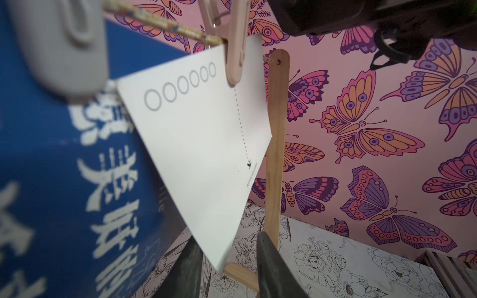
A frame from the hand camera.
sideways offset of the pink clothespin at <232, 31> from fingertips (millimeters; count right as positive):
+1
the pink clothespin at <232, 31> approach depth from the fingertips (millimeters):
46
